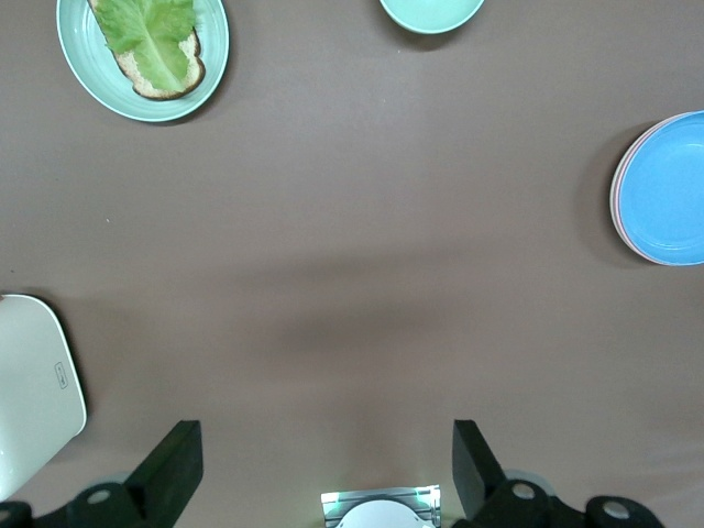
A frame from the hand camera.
Q1. Depth of the blue plate at pixel <669, 186> from the viewer? In inches, please. Round it. Just the number.
A1. 22

Q2. depth from camera for the point at <94, 25>
In inches, please. Round it. Just the number.
A2. 20

Q3. Tell me how far into the scene the point at <523, 174> sits, measured from the camera. In inches, please. Round it. Just the number.
A3. 22

Q4. What is the depth value of the point at <131, 44>? In inches, please. Round it. Just the number.
A4. 19

Q5. Camera-to-point at <398, 53> range? In inches, please. Round it. Just the number.
A5. 21

Q6. Figure out whether the point at <198, 469> or the point at <624, 21> is nearer the camera.
A6. point at <198, 469>

